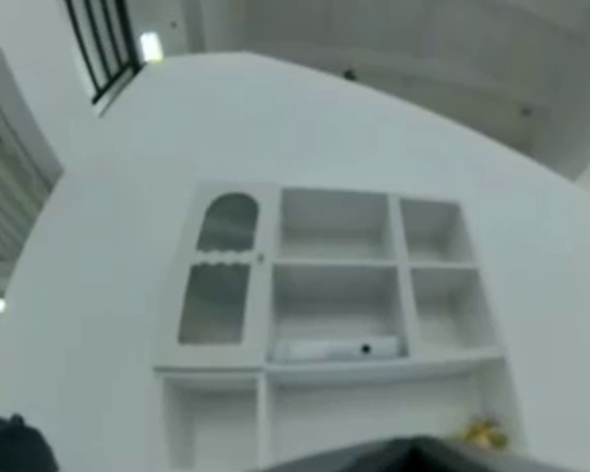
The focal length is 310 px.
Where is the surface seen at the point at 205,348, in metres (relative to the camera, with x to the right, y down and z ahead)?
(-0.241, 0.278, 0.793)

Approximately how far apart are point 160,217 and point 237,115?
81.2 cm

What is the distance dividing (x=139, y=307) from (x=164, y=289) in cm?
11.2

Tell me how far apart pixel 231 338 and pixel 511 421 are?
837 mm

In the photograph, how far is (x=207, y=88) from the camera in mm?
2129

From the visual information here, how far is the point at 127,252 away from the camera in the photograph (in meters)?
1.319

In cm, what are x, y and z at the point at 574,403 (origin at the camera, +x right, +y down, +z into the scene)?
(102.3, 63.5, 72.6)

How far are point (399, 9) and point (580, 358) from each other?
199.48 inches

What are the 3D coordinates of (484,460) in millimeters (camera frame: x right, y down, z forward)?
(46, 60, 57)

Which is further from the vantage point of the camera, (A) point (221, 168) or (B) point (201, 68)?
(B) point (201, 68)

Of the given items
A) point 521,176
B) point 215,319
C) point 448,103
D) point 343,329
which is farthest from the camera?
point 448,103

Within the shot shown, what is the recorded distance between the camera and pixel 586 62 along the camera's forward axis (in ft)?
11.606

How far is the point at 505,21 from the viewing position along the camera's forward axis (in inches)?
144.23

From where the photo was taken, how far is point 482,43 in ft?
13.250

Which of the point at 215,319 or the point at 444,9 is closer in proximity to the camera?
the point at 215,319

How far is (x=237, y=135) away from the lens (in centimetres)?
175.4

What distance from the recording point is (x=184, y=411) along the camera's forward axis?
2.784 feet

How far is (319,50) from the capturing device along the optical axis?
474.8cm

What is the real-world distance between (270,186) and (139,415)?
86.8 cm

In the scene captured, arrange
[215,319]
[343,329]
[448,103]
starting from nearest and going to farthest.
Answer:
[215,319] → [343,329] → [448,103]

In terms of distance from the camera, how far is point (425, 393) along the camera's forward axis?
872 mm

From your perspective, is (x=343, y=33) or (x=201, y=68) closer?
(x=201, y=68)

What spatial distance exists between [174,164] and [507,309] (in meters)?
1.709
